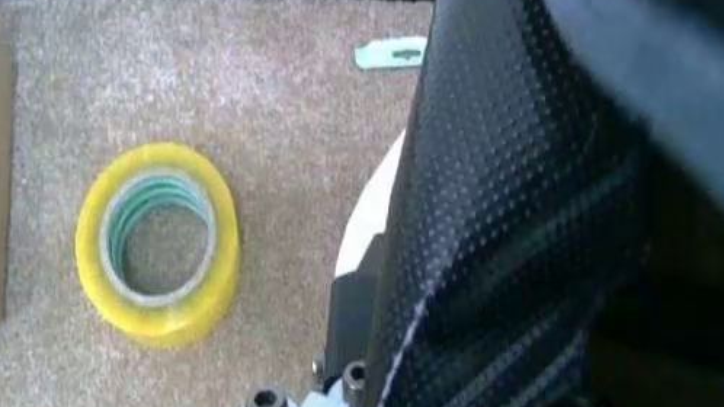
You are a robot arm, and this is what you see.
7 in of clearance, enough for the yellow tape roll?

yes

